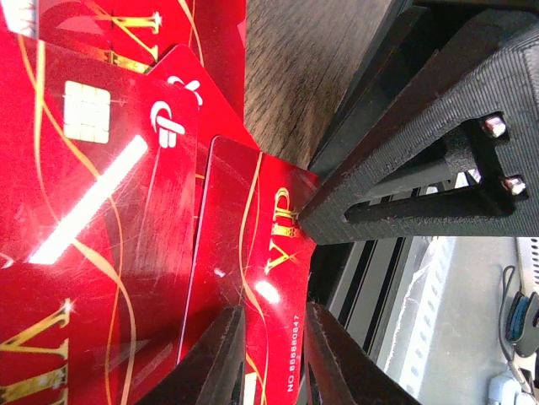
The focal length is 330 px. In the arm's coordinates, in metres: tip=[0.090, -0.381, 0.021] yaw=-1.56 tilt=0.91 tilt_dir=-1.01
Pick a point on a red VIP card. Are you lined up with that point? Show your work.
Red VIP card: at (253, 252)
Going straight down, the gripper lands at: (247, 316)
Offset right in the image ≈ 0.003 m
Offset up in the image ≈ 0.019 m
Image right, in the arm's axes = (cos(yaw), sin(yaw)) = (cos(-1.56), sin(-1.56)) = (0.011, -1.000)
Image up, in the arm's axes = (-sin(yaw), cos(yaw)) = (1.000, 0.011)
Move = offset right × image right + offset up × image up = 0.003 × (0.011, -1.000) + 0.019 × (1.000, 0.011) = (0.019, -0.003) m
New position = tip + move = (0.090, -0.381) + (0.019, -0.003) = (0.109, -0.384) m
Distance to move = √(0.019² + (-0.003)²) = 0.019 m
Lined up (within 0.02 m)? 0.019 < 0.02, so yes
